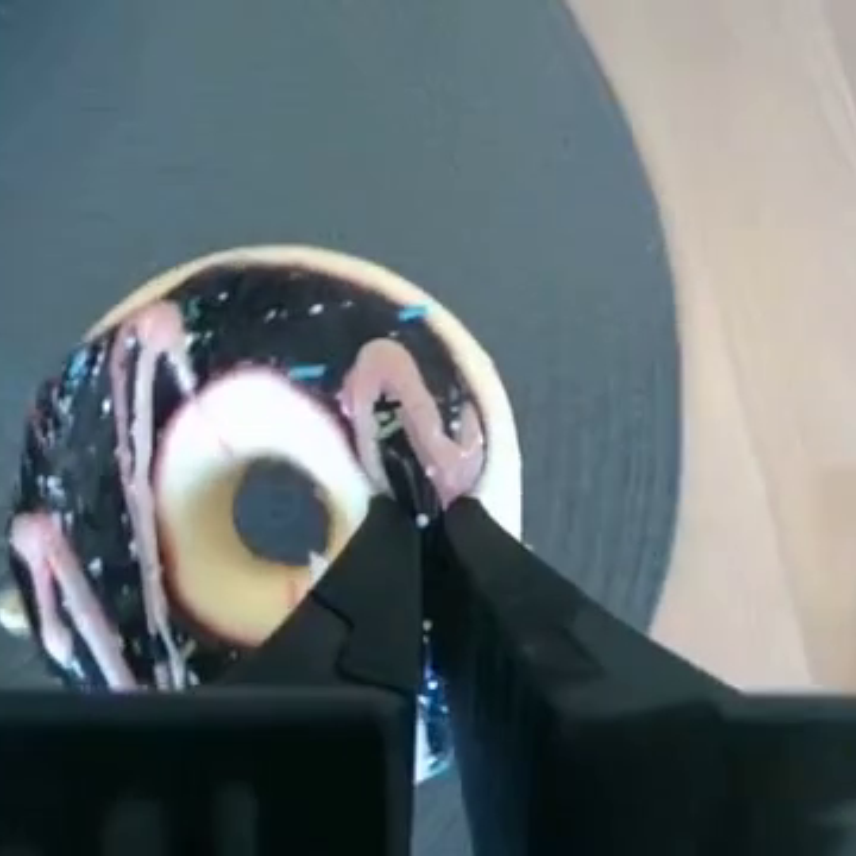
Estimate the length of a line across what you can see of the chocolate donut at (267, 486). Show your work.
Physical size ≈ 7.3 cm
Edges: (12, 563), (472, 340)
Size in the image = √((472 - 12)² + (563 - 340)²) = 511 px
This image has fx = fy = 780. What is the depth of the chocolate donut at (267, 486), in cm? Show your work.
Distance = focal length × physical size / size in the image = 780 × 7.3 / 511 = 11.1 cm
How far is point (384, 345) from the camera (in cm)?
11.0
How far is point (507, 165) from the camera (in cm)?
17.6
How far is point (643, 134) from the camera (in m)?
0.18
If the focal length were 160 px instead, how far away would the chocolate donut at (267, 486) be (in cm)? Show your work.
Distance = focal length × physical size / size in the image = 160 × 7.3 / 511 = 2.3 cm
